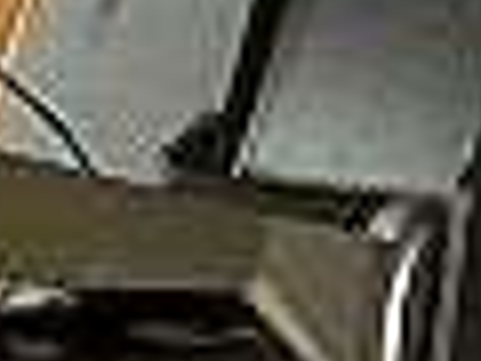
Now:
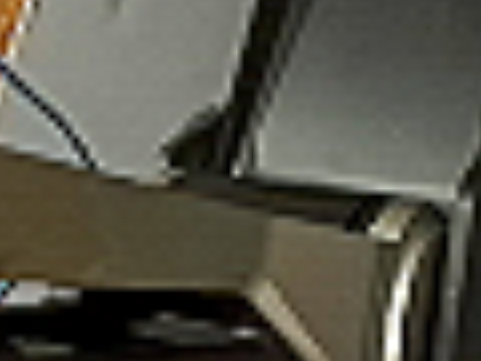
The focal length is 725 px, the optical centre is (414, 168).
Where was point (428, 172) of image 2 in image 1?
[427, 170]
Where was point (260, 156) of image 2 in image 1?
[260, 156]
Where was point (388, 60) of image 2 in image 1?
[386, 59]
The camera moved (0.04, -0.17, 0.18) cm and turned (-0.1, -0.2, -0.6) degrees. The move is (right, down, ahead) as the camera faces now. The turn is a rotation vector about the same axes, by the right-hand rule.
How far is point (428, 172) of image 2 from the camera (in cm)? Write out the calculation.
Same point in image 1: (427, 170)
Lens distortion: small
Without the rotation = (427, 170) rotated by (0.1, 0.2, 0.6) degrees = (430, 169)
Shift in y = 169 - 172 = -3 px, too small to triangulate
Depth by eye ~ 47.7 cm
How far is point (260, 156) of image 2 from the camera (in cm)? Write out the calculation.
Same point in image 1: (260, 156)
Lens distortion: small
Without the rotation = (260, 156) rotated by (0.1, 0.2, 0.6) degrees = (263, 153)
Shift in x = 263 - 260 = 3 px, too small to triangulate
Depth by eye ~ 52.7 cm
